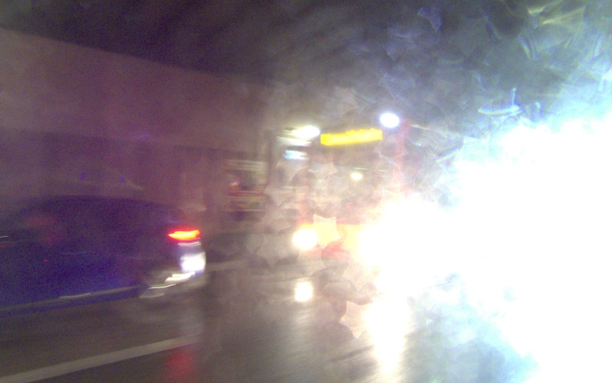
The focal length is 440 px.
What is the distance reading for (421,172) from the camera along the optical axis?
781 cm

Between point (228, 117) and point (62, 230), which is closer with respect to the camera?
point (62, 230)

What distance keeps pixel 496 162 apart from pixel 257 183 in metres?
6.53

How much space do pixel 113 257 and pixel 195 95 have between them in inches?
299

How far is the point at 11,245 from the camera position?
14.6 ft

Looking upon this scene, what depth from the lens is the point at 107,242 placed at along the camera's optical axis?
5.10 m

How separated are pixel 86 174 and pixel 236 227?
451cm

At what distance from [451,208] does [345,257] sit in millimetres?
2384

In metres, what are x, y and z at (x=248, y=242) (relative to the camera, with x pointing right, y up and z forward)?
(-1.54, -1.30, 11.54)

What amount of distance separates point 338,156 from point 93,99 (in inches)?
236

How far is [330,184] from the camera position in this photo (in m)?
10.1

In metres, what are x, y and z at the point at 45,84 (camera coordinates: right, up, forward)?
(-5.85, 2.32, 9.41)

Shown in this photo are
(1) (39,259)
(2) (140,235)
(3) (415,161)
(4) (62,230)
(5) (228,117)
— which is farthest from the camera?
(5) (228,117)

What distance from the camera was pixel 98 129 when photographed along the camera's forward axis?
33.5ft

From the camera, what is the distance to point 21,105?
908cm

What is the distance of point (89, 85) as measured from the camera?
10.1m

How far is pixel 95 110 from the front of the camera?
1015cm

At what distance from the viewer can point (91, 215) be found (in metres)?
5.05

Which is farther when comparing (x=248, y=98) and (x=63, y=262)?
(x=248, y=98)

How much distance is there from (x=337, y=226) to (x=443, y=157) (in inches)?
98.9

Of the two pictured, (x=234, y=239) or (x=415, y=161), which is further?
(x=234, y=239)

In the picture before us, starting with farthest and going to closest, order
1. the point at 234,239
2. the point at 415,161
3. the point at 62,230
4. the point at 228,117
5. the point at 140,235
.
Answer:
the point at 228,117, the point at 234,239, the point at 415,161, the point at 140,235, the point at 62,230

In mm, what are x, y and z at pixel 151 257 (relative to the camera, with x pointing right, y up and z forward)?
(-1983, -813, 5459)
